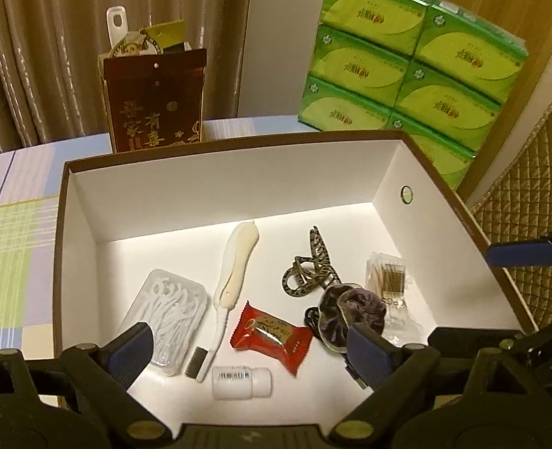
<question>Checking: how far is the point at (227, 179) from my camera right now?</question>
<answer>32.7 centimetres.</answer>
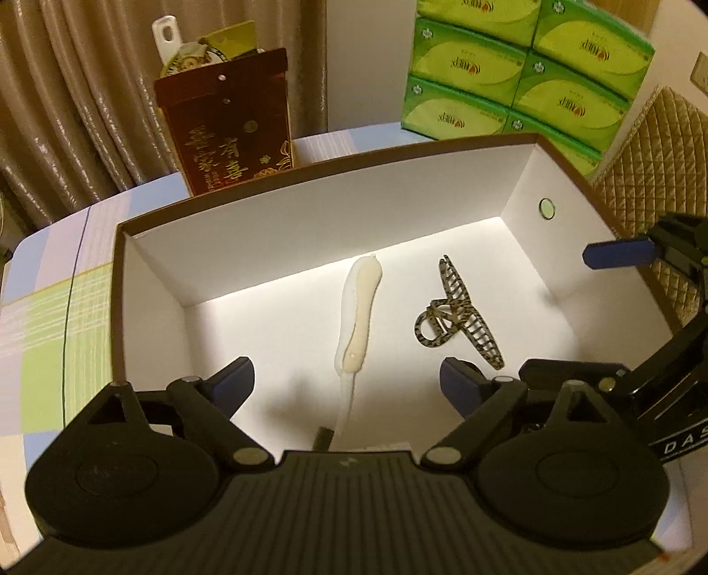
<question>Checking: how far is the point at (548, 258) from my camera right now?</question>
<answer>27.2 centimetres.</answer>
